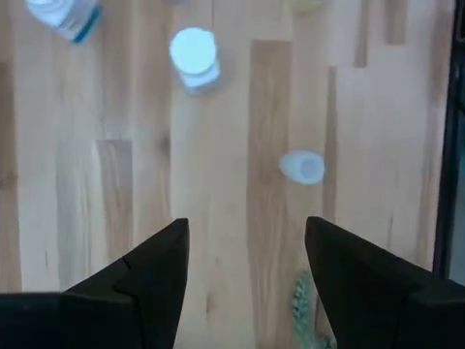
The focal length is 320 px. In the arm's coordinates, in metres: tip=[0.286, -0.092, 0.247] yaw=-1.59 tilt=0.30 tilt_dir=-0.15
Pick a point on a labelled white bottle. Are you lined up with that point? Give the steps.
Labelled white bottle: pixel (192, 45)
Spot straight below the gripper: (219, 183)
Offset right in the image ≈ -0.025 m
Offset up in the image ≈ 0.125 m
Image right, in the arm's axes = (cos(yaw), sin(yaw)) = (cos(-1.59), sin(-1.59)) = (-0.019, -1.000)
Image up, in the arm's axes = (-sin(yaw), cos(yaw)) = (1.000, -0.019)
Move = offset right × image right + offset up × image up = -0.025 × (-0.019, -1.000) + 0.125 × (1.000, -0.019) = (0.125, 0.023) m
Goal = tip + move = (0.286, -0.092) + (0.125, 0.023) = (0.411, -0.069) m
Length of the move = √(0.125² + 0.023²) = 0.127 m
Lined up (within 0.02 m)? 0.127 ≥ 0.02, so no
